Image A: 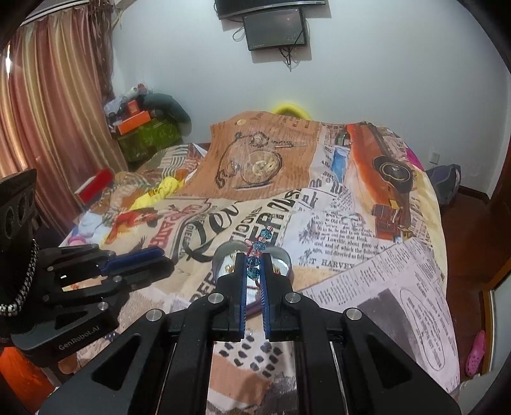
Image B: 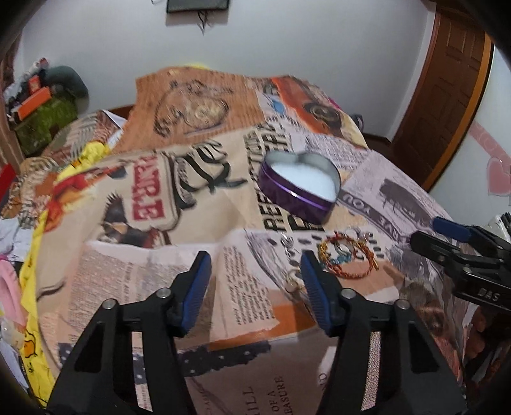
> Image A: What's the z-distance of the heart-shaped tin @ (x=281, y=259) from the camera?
roughly 9.6 inches
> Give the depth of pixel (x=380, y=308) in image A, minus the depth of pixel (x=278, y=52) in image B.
-35.8 inches
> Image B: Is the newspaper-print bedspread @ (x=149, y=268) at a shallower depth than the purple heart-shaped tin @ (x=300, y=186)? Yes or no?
yes
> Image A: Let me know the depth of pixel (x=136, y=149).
roughly 57.1 inches
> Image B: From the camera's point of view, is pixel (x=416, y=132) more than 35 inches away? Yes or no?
yes
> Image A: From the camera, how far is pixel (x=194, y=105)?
roughly 59.1 inches
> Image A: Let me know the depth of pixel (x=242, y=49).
roughly 41.4 inches
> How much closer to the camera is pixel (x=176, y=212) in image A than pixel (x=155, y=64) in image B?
20.3 inches
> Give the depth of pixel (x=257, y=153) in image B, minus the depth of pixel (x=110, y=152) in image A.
-46.9 inches
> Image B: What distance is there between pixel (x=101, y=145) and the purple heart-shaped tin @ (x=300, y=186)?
roughly 22.0 inches
